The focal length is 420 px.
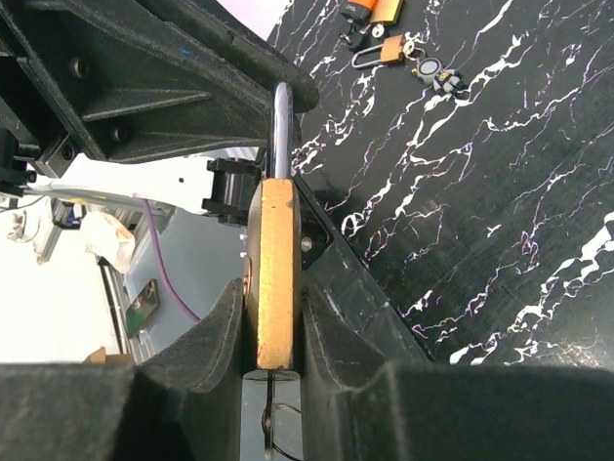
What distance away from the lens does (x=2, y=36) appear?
12.1 centimetres

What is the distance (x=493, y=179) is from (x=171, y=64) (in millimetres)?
364

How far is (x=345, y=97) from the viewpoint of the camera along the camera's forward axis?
574 millimetres

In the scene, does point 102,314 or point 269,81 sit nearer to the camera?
point 269,81

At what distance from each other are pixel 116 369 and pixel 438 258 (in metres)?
0.446

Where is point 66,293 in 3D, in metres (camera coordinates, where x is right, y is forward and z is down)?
(-1.515, 2.556, 0.397)

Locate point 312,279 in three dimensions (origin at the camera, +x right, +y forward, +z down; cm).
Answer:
(0.7, 57.3, 6.7)

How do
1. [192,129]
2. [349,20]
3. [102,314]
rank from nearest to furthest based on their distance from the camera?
[192,129] < [349,20] < [102,314]

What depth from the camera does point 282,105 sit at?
146 mm

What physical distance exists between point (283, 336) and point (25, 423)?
7.2 centimetres

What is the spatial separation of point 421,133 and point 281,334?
430 mm

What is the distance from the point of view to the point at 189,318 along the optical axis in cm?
76.9

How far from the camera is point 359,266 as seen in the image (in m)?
0.522

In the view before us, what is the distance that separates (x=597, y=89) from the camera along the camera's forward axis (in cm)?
37.4

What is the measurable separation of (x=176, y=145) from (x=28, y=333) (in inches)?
101.79

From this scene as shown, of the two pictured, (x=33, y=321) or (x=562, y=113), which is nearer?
(x=562, y=113)

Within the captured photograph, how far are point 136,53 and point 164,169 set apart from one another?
364 mm

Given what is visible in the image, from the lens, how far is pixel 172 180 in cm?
48.9

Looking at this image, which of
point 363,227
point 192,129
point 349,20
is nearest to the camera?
point 192,129

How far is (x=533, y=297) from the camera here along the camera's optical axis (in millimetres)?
386

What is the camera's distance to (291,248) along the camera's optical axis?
110 mm

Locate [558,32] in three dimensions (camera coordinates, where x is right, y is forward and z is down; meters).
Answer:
(0.230, 0.402, -0.181)

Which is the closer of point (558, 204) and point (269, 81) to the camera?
point (269, 81)
